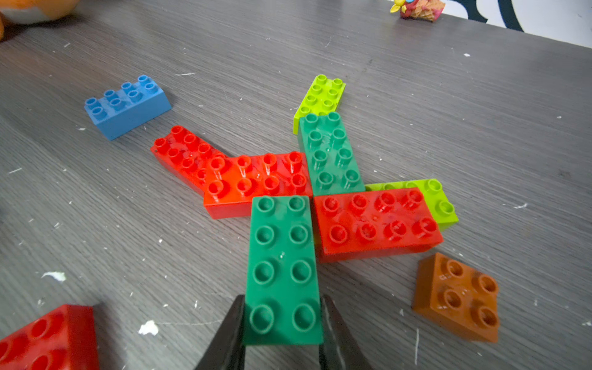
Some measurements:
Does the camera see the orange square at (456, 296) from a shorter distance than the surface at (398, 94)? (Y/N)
Y.
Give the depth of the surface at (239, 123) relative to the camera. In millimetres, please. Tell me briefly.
The surface at (239, 123) appears at a camera distance of 206 millimetres.
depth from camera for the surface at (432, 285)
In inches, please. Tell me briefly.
The surface at (432, 285) has a depth from the camera of 4.5 inches.
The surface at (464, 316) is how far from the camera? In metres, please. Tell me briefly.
The distance between the lens and the surface at (464, 316) is 0.107 metres.
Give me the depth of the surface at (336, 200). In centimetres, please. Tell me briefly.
The depth of the surface at (336, 200) is 10.5 centimetres.
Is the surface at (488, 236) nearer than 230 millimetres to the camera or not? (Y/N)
Y.
